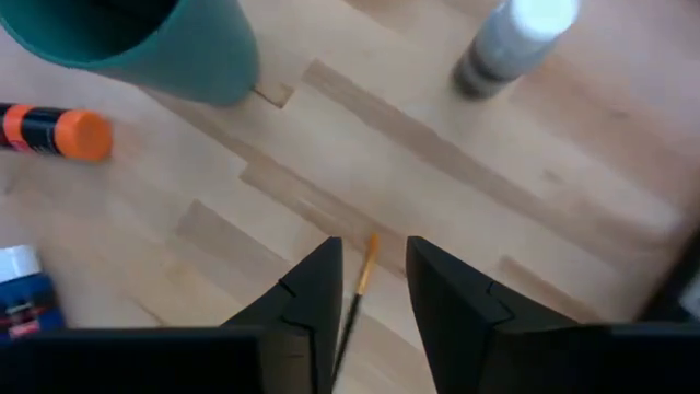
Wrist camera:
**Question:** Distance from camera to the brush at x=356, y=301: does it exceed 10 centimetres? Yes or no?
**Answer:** yes

